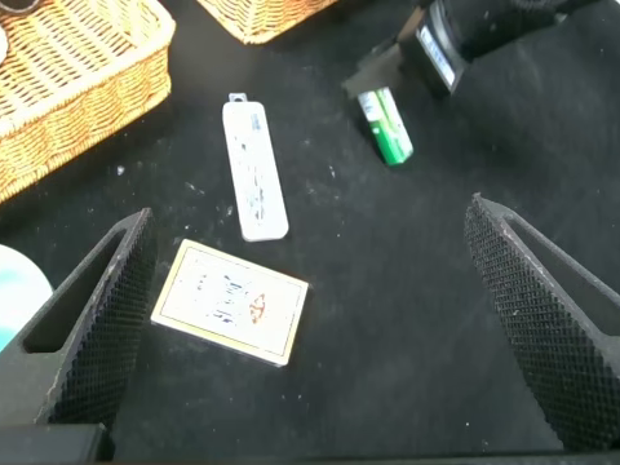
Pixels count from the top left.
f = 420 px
### Tell me: pixel x=12, y=227 or pixel x=364, y=288, which is nearer the camera?
Pixel x=12, y=227.

### Looking at this photo, what's the depth of pixel x=106, y=187? Roughly is fine.
31 cm.

### How much distance separates the camera from pixel x=385, y=351? Roughly is fine.
33 cm.

### Tell me the distance from the viewpoint to pixel x=7, y=164. Roughly is fine.
26 cm.

### I'd like to know which is nearer the camera: pixel x=606, y=395 or pixel x=614, y=271.
Pixel x=606, y=395.

### For the log: distance between pixel x=606, y=395 and pixel x=385, y=351? Roughly is fine.
26 cm.

